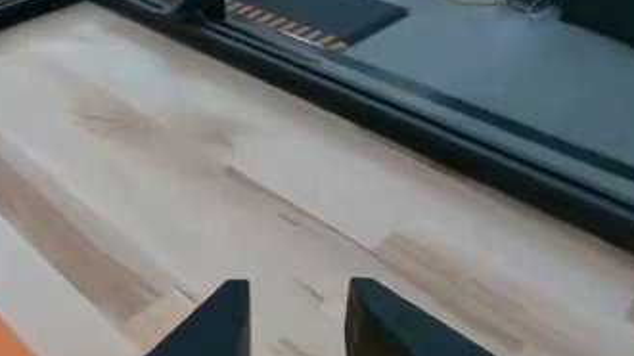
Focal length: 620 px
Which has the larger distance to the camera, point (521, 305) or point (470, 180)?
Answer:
point (470, 180)
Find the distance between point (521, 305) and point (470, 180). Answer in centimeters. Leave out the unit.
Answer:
10.3
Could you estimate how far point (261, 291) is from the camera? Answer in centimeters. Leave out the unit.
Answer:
32.6
